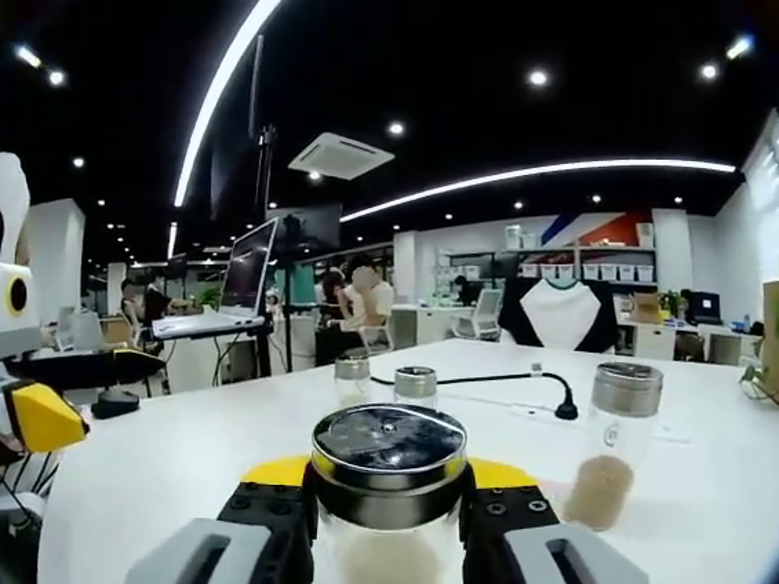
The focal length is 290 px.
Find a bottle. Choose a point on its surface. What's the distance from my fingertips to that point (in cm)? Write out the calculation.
Where the fingertips would meet: pixel (413, 448), depth ≈ 12.8 cm
Bottle: pixel (414, 382), depth ≈ 28.4 cm
Ahead = object depth − fingertip depth = 28.4 − 12.8 = 15.6 cm
Right of the fingertips ≈ 1.3 cm
Down from the fingertips ≈ -0.3 cm
Total distance = √(ahead² + right² + down²) = √(15.6² + 1.3² + (-0.3)²) = 15.7 cm
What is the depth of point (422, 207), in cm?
537.7
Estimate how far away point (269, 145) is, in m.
0.716
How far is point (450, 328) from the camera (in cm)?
345.2
